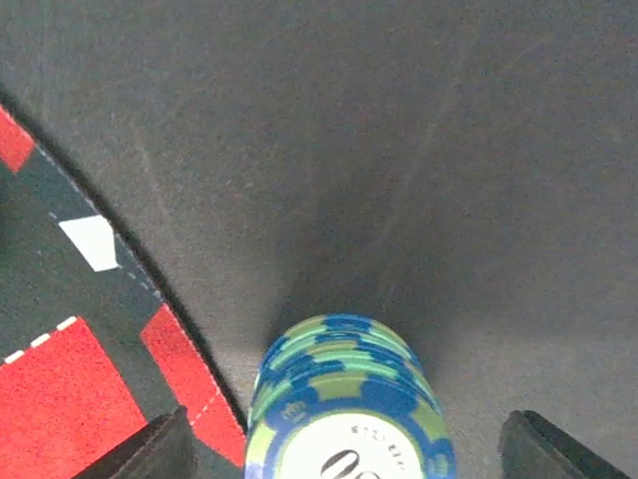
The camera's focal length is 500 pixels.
[request] Tell me how far into the scene the point at 371,312 sits, measured from the camera.
[reply] about 11.3 cm
[request] At what distance from the camera does the point at 419,377 appear?
[reply] about 9.8 cm
[request] Between the point at 69,417 and the point at 371,312, what's the distance?
[reply] about 7.5 cm
[request] How far is the point at 54,443 from me, looking through this camera?
[reply] about 11.7 cm
